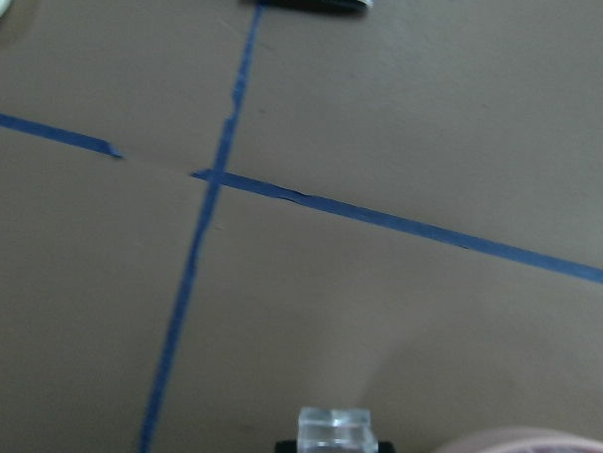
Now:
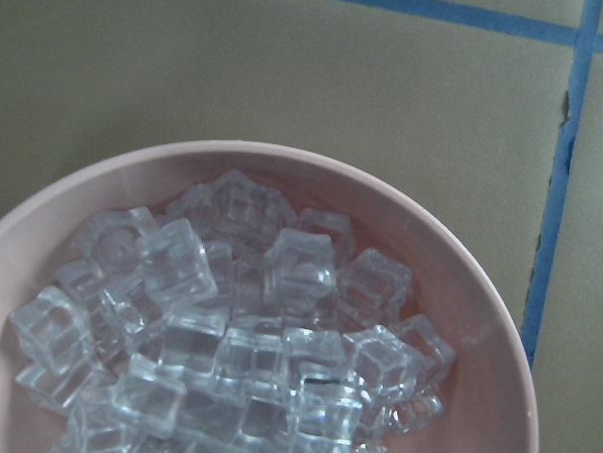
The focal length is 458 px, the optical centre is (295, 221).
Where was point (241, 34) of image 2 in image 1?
[500, 295]
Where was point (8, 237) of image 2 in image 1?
out of view
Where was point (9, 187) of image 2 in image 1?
[333, 386]
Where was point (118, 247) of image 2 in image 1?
out of view
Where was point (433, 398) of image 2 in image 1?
out of view
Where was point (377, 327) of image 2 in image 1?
out of view
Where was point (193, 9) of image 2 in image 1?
[469, 276]
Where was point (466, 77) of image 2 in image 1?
out of view
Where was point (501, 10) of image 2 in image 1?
out of view
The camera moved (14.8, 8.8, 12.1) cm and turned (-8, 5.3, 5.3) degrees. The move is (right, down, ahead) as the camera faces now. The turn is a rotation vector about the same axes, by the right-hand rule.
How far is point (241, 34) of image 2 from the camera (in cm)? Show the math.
In image 1: (500, 295)
Lens distortion: small
Without the rotation = (500, 295) rotated by (8, -5.3, -5.3) degrees = (452, 213)
Shift in x = 452 - 241 = 211 px
Pixels from centre = 452 - 295 = 157 px
Depth = (focal length * move right - pixels from centre * move ahead) / shift = (458 * 14.8 - 157 * 12.1) / 211 = (6778.4 - 1899.7) / 211 = 4878.7 / 211 = 23.1 cm
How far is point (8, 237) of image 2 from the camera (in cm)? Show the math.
In image 1: out of view, so can't triangulate
Estimated depth ~ 13.8 cm
